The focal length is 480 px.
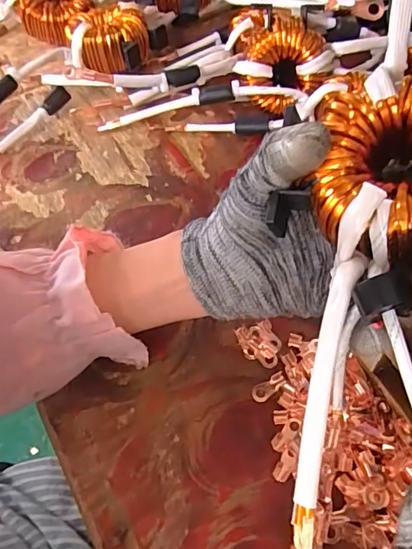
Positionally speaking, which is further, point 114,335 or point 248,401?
point 248,401

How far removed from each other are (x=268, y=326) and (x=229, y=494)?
11.3 cm

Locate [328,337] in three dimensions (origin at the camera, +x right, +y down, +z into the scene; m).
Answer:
(0.051, 0.026, 0.196)

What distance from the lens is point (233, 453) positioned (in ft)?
0.987

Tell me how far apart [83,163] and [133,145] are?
0.158 feet

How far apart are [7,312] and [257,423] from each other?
16.8 centimetres

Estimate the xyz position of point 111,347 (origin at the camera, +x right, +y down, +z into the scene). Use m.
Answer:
(-0.057, 0.045, 0.298)

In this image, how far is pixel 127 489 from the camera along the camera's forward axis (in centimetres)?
29.4

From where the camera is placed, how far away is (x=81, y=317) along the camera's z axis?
0.897 feet

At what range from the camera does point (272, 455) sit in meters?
0.297

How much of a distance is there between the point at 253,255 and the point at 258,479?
0.142 metres

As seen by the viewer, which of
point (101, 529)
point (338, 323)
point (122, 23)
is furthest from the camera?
point (122, 23)

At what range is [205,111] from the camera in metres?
0.461

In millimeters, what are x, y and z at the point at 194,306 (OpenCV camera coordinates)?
(-6, 19, 291)

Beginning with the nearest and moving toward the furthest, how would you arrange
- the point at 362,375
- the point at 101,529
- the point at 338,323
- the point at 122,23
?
the point at 338,323
the point at 101,529
the point at 362,375
the point at 122,23

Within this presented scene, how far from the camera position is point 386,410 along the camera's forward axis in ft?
0.986

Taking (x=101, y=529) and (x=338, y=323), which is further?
(x=101, y=529)

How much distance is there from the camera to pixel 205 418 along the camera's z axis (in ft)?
1.028

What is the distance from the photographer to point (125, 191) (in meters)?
0.419

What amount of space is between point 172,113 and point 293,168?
0.290 m

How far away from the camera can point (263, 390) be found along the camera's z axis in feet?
1.047

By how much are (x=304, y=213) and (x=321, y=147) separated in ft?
0.188
